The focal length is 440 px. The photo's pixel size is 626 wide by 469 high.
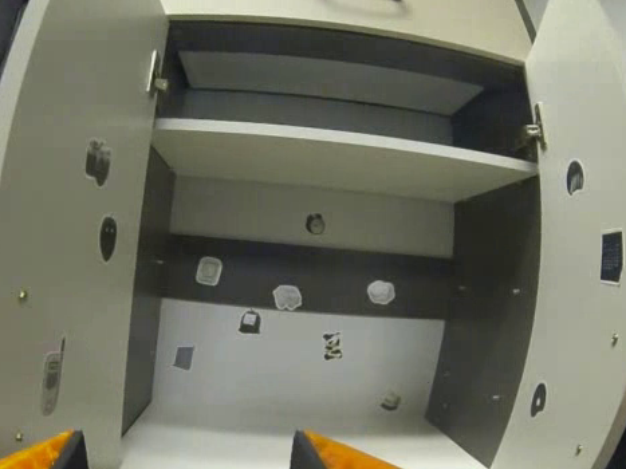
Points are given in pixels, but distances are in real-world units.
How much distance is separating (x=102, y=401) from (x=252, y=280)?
37.6 centimetres

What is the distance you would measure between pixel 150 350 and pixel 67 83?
50.1cm

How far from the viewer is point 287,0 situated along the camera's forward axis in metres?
0.445

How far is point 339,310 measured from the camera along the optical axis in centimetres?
68.8

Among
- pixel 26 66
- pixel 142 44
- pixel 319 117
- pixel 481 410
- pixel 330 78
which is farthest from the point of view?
pixel 319 117

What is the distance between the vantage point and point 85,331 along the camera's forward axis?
0.271 meters

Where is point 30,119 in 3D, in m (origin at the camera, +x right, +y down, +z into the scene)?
(-0.137, -0.069, 0.174)

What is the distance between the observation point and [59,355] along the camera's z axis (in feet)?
0.745

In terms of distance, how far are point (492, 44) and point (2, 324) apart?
62.7 centimetres

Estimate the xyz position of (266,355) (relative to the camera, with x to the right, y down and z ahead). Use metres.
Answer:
(-0.069, 0.221, 0.663)

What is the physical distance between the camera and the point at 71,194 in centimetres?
23.6

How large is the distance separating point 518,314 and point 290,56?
48.8 centimetres

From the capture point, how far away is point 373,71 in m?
0.594

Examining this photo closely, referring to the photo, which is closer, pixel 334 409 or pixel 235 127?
pixel 235 127

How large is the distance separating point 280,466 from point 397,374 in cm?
30.4

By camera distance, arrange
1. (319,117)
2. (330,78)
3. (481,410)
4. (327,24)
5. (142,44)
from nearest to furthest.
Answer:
(142,44) < (327,24) < (481,410) < (330,78) < (319,117)

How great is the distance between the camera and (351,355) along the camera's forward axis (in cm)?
68.3

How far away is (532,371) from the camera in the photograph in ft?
1.395

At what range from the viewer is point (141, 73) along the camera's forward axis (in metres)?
0.361

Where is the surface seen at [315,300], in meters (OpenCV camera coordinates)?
(0.007, 0.120, 0.684)

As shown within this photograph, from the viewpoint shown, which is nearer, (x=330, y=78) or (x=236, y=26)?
(x=236, y=26)

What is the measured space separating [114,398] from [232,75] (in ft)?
1.795

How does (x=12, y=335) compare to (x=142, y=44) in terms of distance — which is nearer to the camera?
(x=12, y=335)
